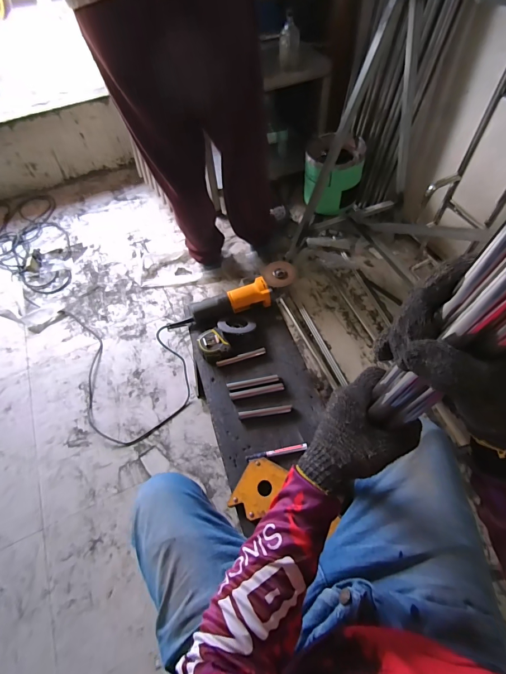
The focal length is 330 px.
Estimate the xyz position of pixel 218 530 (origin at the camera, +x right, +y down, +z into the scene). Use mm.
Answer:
(-56, 317, 535)

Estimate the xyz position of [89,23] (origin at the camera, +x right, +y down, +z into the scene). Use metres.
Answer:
(-0.373, -0.715, 0.743)

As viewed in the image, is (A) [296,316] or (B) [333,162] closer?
(B) [333,162]

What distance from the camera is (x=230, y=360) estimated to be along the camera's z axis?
77.9 centimetres

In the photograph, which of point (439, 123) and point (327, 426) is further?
point (439, 123)

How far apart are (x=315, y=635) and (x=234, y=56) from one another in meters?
1.255

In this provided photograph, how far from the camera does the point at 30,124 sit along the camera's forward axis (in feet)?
5.207

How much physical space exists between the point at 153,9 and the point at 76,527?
4.547 ft

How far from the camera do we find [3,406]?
1.185 m

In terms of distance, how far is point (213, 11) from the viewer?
0.813 metres

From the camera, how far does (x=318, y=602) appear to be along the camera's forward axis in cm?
44.1

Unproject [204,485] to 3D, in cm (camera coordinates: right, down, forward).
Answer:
(-15.3, 46.4, 102.2)

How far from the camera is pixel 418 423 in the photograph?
354mm

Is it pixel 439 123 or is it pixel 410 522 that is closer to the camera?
pixel 410 522

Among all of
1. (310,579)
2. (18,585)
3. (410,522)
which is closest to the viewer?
(310,579)

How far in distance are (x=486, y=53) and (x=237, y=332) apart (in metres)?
1.122

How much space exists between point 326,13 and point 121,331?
5.350ft

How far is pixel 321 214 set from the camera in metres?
1.487

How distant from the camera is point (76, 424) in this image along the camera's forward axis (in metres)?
1.142

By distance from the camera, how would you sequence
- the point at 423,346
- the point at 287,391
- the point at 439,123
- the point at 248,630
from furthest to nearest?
the point at 439,123 → the point at 287,391 → the point at 248,630 → the point at 423,346

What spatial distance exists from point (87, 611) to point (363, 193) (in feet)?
6.070

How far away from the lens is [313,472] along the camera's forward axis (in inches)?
14.25

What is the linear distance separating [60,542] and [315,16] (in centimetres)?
221.8
